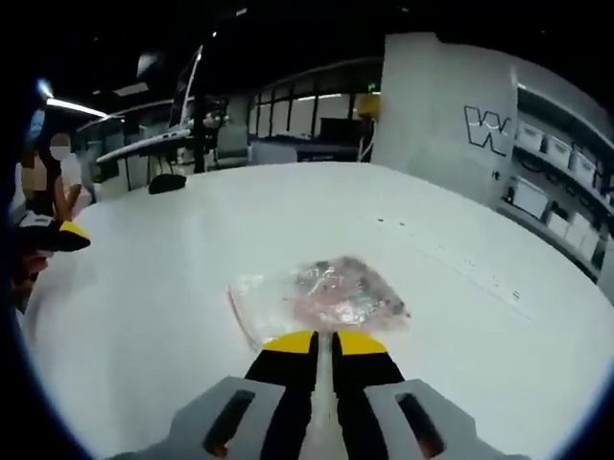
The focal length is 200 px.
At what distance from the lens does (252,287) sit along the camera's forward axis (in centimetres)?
15.6

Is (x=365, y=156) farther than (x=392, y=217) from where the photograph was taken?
Yes

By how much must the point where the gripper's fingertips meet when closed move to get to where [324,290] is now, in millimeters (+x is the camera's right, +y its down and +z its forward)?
(-6, -14, 29)

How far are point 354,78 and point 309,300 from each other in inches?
151.22

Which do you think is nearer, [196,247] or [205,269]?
[205,269]

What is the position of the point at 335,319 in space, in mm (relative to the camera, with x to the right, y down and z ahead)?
(12, 57, 133)

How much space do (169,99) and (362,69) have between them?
157.49 inches

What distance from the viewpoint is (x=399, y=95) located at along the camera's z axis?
1.849 metres

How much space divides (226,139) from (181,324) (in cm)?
300.6

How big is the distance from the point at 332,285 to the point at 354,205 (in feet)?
0.712

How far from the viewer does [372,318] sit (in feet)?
0.446

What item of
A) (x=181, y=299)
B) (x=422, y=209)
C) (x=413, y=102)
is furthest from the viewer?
(x=413, y=102)

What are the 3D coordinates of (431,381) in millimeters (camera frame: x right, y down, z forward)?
(73, 93, 91)

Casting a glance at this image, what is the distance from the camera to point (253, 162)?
8.363ft

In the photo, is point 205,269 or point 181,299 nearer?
point 181,299

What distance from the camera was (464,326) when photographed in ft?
0.425

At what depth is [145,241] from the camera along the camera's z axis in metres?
0.184

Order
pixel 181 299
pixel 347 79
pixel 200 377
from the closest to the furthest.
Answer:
pixel 200 377, pixel 181 299, pixel 347 79

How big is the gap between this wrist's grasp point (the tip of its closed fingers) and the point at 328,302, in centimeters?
2.0

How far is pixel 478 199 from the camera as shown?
163.6 centimetres

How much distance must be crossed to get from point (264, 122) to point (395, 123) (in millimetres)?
3726

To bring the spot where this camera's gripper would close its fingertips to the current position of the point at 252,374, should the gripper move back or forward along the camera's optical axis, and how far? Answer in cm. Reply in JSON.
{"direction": "back", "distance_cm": 6.5}

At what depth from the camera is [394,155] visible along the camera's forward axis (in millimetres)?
2149

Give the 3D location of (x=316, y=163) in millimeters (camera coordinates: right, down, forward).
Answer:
(-6, -279, 721)

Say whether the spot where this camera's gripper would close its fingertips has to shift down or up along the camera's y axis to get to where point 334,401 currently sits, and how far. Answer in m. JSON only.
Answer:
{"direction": "down", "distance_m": 0.033}

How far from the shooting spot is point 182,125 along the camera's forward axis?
353 millimetres

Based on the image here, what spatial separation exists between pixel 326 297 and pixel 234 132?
3022mm
